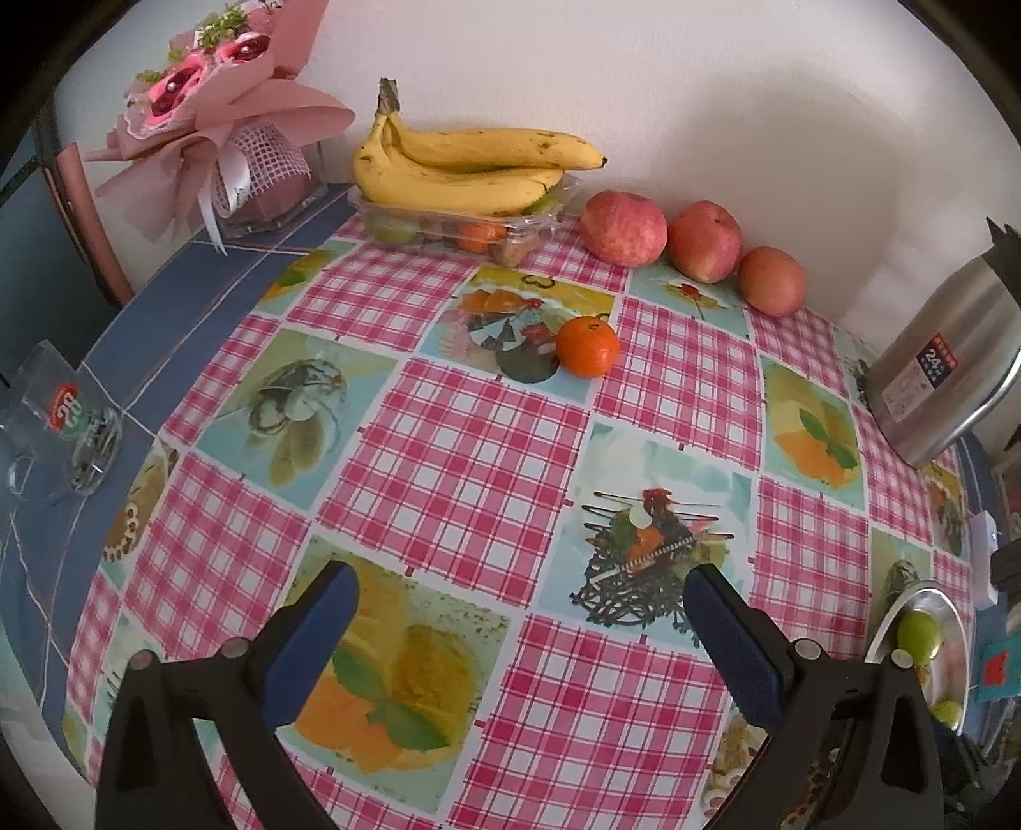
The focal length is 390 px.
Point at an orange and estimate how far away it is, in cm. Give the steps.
Position in the image: (586, 341)
Opposite edges: (556, 347), (619, 347)
Apparent size = 619 − 556 = 63 px
True size ≈ 3.8 cm
Distance = focal length × true size ÷ apparent size = 390 × 3.8 ÷ 63 = 23.5 cm
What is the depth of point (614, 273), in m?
0.31
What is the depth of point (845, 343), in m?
0.31
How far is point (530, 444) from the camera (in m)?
0.22
